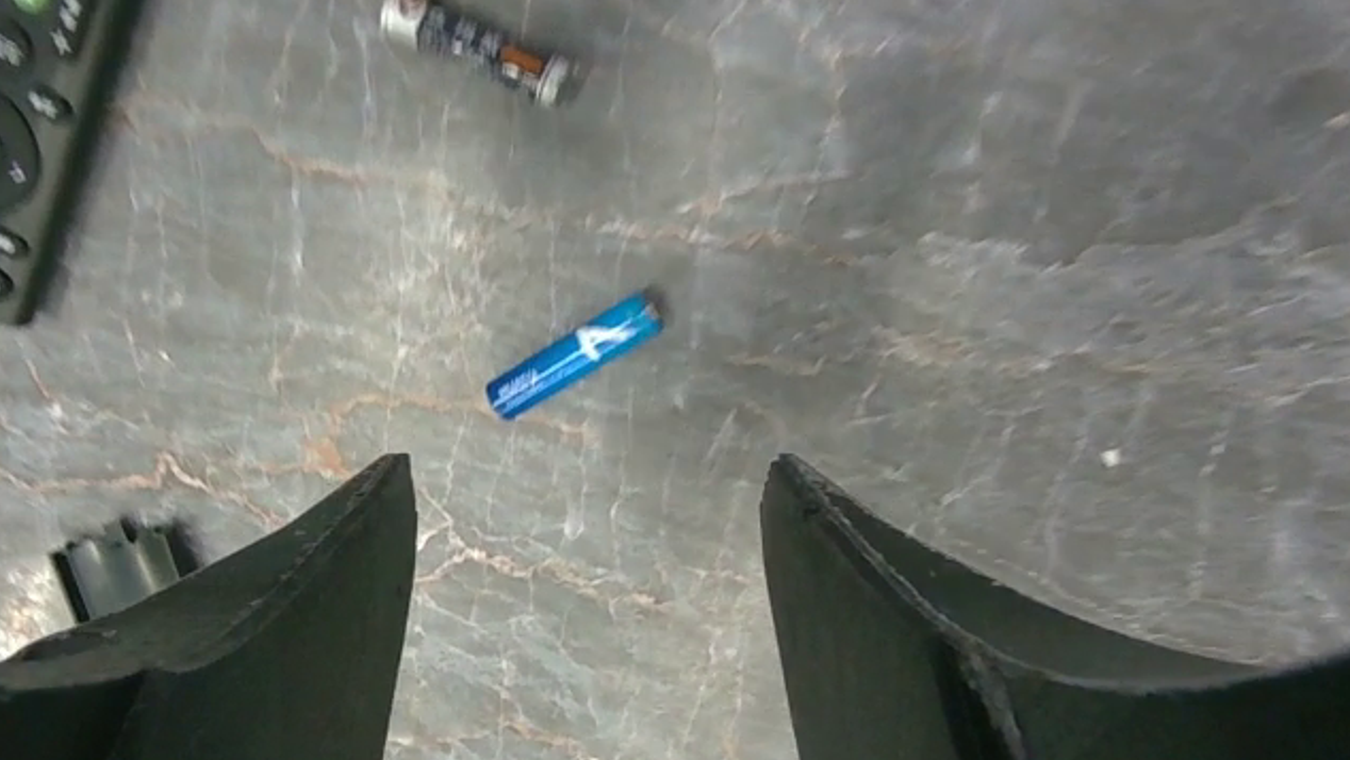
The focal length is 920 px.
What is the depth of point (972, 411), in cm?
19.7
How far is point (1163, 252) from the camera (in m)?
0.18
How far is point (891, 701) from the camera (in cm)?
8.4
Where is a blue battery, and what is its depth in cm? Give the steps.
Location: (631, 322)
Edge pixels: (492, 406), (656, 307)
Apparent span = √((656 − 492)² + (406 − 307)²) = 192 px
Real span ≈ 4.3 cm
Depth = focal length × real span ÷ apparent span = 920 × 4.3 ÷ 192 = 20.6 cm
